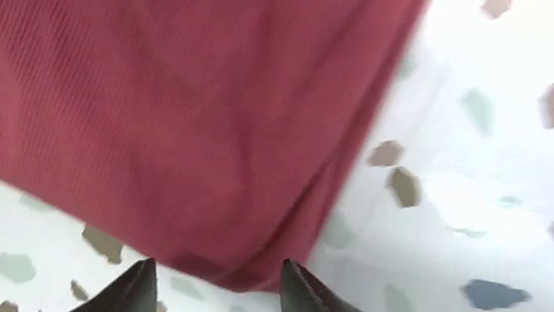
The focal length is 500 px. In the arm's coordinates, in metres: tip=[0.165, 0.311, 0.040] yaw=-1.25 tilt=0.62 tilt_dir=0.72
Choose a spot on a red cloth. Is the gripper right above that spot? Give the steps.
Red cloth: pixel (171, 71)
Where the gripper would land: (229, 256)
Gap right in the picture: about -0.017 m
Gap up in the picture: about 0.058 m
Picture right, in the arm's axes = (cos(yaw), sin(yaw)) = (cos(-1.25), sin(-1.25)) = (0.315, -0.949)
Picture up, in the arm's axes = (-sin(yaw), cos(yaw)) = (0.949, 0.315)
Move = gap right * picture right + gap up * picture up = -0.017 * (0.315, -0.949) + 0.058 * (0.949, 0.315) = (0.050, 0.034) m
Goal = tip + move = (0.165, 0.311) + (0.050, 0.034) = (0.215, 0.345) m
Distance to move = sqrt(0.050^2 + 0.034^2) = 0.060 m
Lined up (within 0.02 m)? 0.060 >= 0.02, so no
